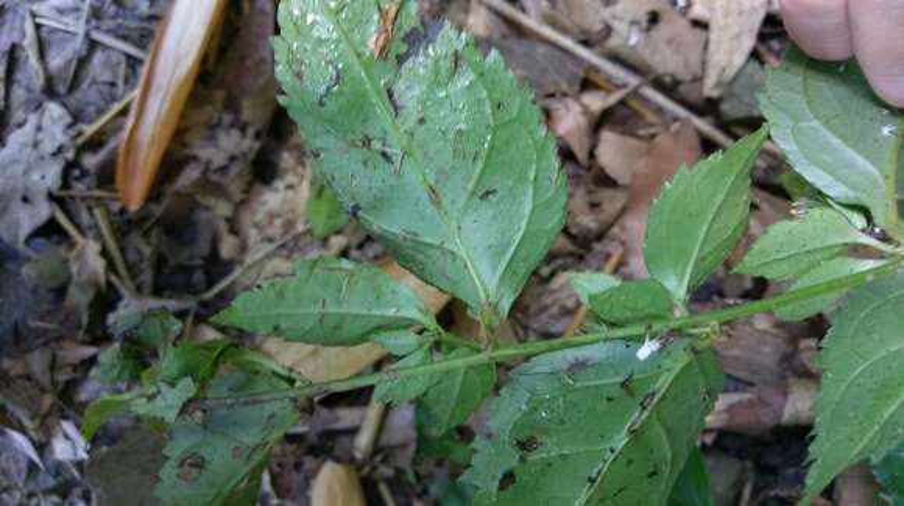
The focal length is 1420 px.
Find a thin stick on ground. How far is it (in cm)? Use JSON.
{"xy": [585, 309], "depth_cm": 38.2}
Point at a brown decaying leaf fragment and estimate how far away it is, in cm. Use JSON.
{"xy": [340, 354], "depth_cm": 37.7}
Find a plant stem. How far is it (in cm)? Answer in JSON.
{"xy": [561, 346], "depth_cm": 29.3}
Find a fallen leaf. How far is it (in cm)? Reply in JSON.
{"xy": [650, 187], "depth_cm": 38.6}
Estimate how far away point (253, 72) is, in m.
0.393
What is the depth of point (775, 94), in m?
0.315
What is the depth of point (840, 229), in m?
0.307
